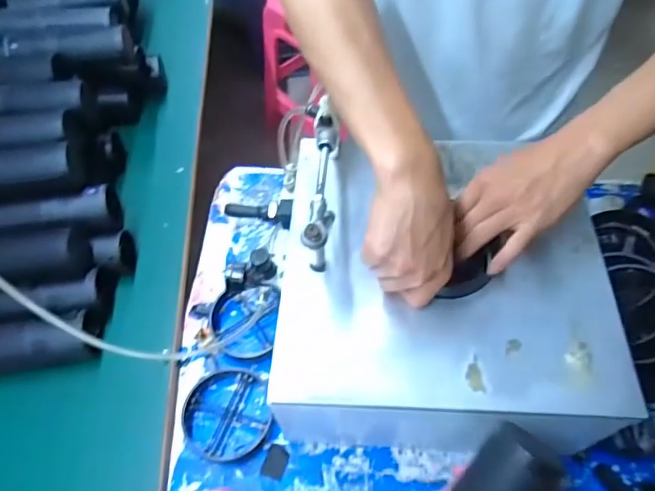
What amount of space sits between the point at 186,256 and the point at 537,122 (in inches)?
19.68

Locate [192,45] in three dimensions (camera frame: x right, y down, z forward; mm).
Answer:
(-247, -367, 911)

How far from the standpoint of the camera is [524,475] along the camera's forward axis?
0.336 m

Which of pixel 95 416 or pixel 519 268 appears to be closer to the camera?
pixel 519 268

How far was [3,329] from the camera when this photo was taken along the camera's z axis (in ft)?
1.808

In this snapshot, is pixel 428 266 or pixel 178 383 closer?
pixel 428 266

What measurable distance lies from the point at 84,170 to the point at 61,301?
0.170m

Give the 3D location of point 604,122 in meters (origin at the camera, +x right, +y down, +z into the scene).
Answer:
(0.237, -0.105, 0.420)

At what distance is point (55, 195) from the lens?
59.4cm

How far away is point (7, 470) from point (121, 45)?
1.883 ft

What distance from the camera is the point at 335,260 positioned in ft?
1.582

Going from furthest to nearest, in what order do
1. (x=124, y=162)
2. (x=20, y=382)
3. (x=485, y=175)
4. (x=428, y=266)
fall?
(x=124, y=162) > (x=20, y=382) > (x=485, y=175) > (x=428, y=266)

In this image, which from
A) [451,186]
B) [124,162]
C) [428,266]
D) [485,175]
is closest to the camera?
[428,266]

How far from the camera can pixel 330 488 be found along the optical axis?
0.511m

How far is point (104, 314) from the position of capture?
610mm

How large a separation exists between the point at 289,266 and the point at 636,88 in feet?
1.124

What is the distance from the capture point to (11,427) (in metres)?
0.593

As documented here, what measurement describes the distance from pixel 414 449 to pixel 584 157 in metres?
0.337

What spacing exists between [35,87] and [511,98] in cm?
61.8

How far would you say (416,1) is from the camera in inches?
21.64

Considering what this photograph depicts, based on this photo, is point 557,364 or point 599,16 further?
point 599,16

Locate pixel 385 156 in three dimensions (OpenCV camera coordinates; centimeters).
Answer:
(4.5, -6.9, 38.2)

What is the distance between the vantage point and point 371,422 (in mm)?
540
